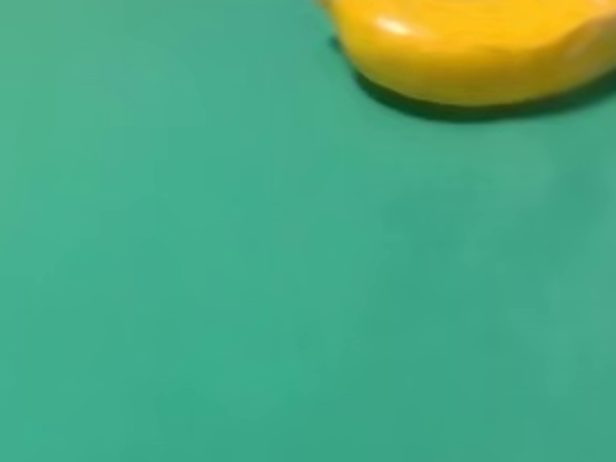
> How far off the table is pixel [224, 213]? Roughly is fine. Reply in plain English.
It's 0 centimetres up.
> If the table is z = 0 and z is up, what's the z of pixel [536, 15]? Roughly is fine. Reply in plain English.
Its height is 3 centimetres.
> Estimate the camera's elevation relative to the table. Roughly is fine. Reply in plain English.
It's 35 centimetres up.
